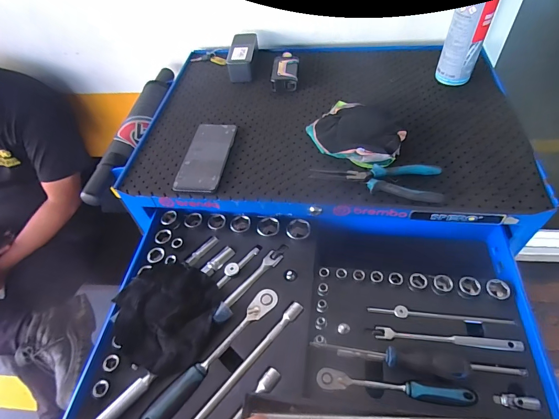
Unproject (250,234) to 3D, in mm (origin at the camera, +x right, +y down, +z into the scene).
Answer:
(-49, 44, 584)

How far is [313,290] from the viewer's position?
0.513 m

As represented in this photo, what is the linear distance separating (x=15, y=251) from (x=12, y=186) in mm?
189

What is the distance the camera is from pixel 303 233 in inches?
22.57

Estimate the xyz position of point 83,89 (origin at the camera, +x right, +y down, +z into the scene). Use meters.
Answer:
(-0.540, -0.332, 0.940)

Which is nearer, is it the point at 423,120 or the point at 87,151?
the point at 423,120

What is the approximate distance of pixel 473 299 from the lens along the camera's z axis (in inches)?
19.13

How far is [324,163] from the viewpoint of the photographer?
1.850ft

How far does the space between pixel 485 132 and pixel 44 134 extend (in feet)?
3.295

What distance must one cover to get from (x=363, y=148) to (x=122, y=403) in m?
0.490

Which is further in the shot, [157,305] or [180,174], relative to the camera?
[180,174]

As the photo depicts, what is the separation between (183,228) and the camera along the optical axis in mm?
598

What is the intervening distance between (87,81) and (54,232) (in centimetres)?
45.0

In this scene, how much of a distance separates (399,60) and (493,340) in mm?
564

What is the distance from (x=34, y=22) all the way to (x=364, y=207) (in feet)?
2.998

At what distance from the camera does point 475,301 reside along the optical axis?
48.5 cm

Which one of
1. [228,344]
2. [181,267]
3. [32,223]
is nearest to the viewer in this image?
[228,344]

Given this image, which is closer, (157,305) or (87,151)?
(157,305)

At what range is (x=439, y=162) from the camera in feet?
1.797

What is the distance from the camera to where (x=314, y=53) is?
752 millimetres

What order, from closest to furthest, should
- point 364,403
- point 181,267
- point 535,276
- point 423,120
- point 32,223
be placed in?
point 364,403, point 181,267, point 423,120, point 32,223, point 535,276

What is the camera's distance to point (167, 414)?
427 millimetres

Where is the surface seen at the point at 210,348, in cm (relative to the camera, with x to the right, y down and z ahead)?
(-9.6, 19.2, 47.3)
